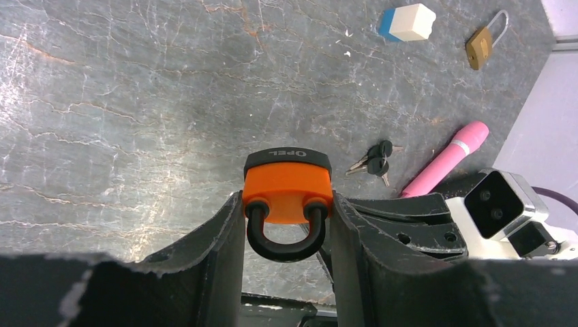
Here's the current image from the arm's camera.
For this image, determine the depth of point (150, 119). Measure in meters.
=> 0.288 m.
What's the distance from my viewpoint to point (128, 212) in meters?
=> It's 0.301 m away.
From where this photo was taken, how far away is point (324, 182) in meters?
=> Somewhere near 0.145 m.
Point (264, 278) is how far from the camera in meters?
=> The depth is 0.417 m.
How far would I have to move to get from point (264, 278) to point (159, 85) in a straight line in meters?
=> That's roughly 0.287 m.
